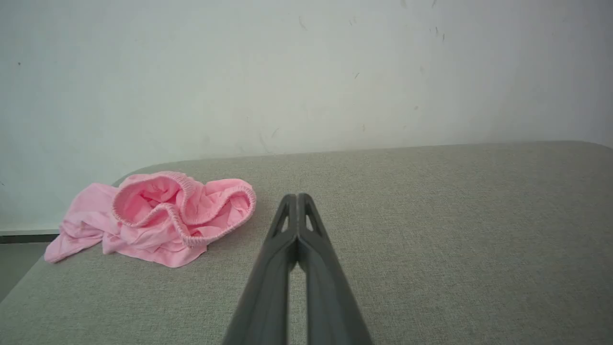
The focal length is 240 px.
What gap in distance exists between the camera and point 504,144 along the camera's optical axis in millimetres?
473

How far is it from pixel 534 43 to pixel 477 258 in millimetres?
558

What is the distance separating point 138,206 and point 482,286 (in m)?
0.380

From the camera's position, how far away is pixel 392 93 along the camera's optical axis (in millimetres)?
558

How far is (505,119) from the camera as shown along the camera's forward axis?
0.602m

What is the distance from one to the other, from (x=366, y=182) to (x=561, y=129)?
677 millimetres

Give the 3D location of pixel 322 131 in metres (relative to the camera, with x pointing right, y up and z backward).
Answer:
(0.043, 0.092, -0.609)

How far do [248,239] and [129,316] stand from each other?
5.23 inches

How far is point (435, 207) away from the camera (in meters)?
0.310

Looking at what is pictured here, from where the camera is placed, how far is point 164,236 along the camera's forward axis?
0.253 m

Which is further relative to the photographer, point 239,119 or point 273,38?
point 239,119

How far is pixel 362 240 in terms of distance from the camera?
27.0cm

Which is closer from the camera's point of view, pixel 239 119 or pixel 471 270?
pixel 471 270

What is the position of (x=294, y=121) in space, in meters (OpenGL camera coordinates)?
(-0.028, 0.114, -0.593)

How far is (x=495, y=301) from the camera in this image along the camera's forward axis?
210 mm

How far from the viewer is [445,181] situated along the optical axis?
360 millimetres

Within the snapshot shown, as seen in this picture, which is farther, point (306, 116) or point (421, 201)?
point (306, 116)

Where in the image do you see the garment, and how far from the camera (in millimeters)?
(163, 218), 256 millimeters
